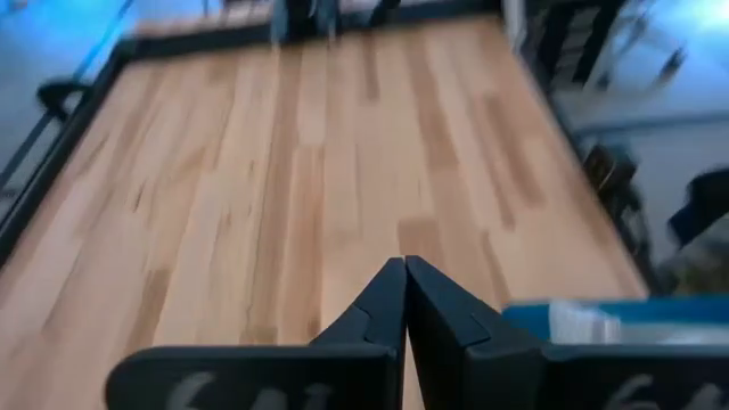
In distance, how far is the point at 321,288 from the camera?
0.391m

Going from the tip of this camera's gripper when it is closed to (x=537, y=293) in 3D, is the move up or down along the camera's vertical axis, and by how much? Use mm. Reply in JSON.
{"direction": "down", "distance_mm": 65}

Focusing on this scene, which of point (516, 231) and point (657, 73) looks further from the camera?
point (657, 73)

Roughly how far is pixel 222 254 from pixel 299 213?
0.329 ft

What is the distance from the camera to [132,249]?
445mm

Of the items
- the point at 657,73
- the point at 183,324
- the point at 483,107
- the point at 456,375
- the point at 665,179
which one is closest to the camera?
the point at 456,375

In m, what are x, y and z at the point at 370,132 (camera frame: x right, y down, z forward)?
(0.004, -0.110, 0.529)

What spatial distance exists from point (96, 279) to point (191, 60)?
0.457 metres

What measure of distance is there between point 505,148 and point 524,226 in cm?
12.3

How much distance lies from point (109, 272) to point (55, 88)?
41.4 cm

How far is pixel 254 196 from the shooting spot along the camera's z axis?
1.568 feet

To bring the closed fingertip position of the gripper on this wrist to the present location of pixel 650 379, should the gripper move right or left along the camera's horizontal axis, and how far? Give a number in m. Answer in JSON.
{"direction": "right", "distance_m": 0.017}

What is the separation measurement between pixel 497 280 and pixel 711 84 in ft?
6.399

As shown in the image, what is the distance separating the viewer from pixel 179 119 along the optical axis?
594mm

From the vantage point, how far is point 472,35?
656 mm

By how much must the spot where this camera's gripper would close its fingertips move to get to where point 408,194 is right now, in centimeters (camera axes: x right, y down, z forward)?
(4.0, -3.8, 34.7)

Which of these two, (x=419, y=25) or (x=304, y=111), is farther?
(x=419, y=25)

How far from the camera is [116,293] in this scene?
0.411m

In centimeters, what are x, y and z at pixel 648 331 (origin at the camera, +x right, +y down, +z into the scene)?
(20.8, 9.1, 27.0)

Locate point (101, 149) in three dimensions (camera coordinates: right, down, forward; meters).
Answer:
(-0.413, -0.092, 0.567)

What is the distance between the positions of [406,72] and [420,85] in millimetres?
45

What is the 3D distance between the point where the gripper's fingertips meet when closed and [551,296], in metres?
0.313

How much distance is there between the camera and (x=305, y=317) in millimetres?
374

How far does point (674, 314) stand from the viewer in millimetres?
279

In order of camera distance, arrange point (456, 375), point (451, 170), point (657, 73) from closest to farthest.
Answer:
point (456, 375), point (451, 170), point (657, 73)

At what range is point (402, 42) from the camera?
0.666 meters

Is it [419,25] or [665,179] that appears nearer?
[419,25]
